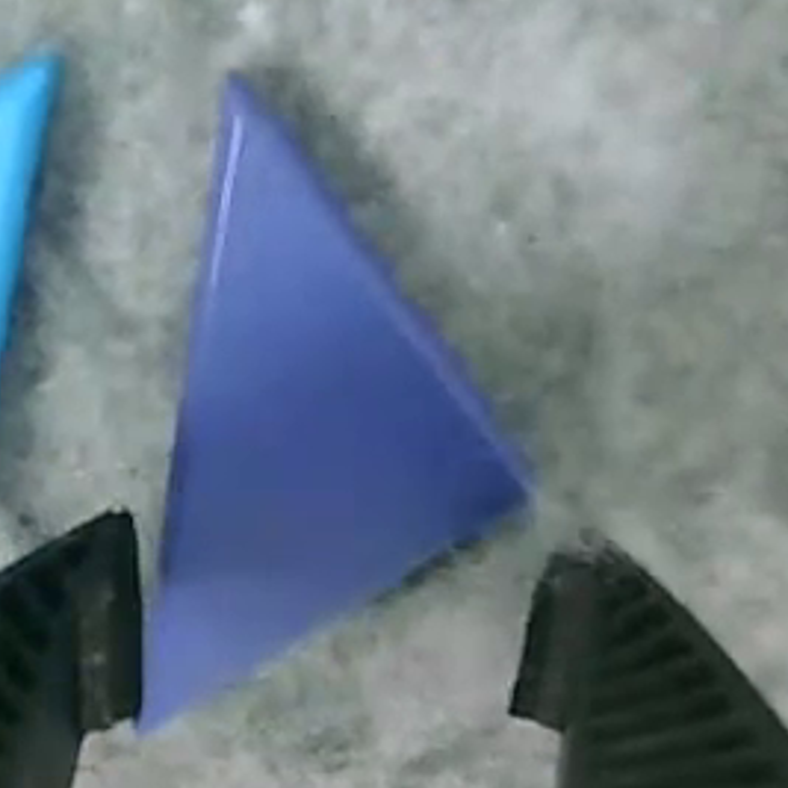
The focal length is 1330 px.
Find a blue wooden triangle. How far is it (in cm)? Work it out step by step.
Position in the image: (340, 453)
Opposite edges: (180, 401), (516, 450)
Size in pixels = √((516 − 180)² + (450 − 401)²) = 340 px
True size ≈ 3.2 cm
Distance from the camera = focal length × true size ÷ size in pixels = 1330 × 3.2 ÷ 340 = 12.5 cm
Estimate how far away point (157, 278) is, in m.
0.12
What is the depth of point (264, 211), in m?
0.11
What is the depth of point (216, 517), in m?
0.12
